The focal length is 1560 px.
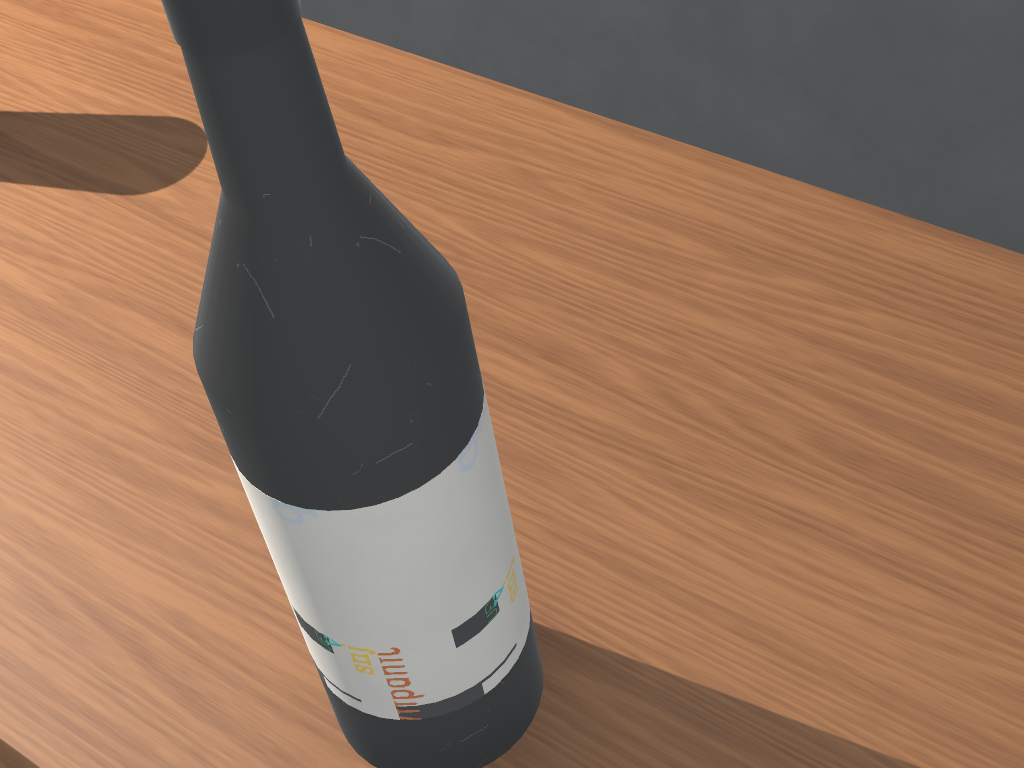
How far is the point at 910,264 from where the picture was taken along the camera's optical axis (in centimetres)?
67.8

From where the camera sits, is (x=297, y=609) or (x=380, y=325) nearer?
(x=380, y=325)

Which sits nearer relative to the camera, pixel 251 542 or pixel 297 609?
pixel 297 609

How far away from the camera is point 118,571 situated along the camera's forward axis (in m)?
0.62

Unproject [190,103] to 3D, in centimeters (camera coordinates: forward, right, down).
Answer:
(83.1, -17.1, -14.9)

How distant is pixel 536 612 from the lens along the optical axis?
1.902ft

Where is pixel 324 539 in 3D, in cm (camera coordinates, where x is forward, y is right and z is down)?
(44.0, -5.3, 4.4)

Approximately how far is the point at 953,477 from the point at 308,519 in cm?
27.8

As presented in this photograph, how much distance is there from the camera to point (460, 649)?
19.23 inches

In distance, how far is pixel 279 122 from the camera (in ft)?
1.19

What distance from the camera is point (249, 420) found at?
1.344 ft

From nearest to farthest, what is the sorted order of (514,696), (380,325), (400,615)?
(380,325) < (400,615) < (514,696)

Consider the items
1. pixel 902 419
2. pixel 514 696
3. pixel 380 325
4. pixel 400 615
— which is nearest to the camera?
pixel 380 325

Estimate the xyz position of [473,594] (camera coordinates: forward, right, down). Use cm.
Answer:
(47.6, -1.2, 6.4)

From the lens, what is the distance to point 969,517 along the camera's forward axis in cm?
58.3

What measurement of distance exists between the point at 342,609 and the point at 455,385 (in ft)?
0.29

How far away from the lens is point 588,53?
110.6 centimetres

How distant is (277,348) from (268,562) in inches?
9.18

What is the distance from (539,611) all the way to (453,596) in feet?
0.38

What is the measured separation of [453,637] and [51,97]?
0.50 m

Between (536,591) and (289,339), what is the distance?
22.2 cm

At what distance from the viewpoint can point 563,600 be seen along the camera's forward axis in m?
0.58

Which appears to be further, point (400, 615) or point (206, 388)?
point (400, 615)
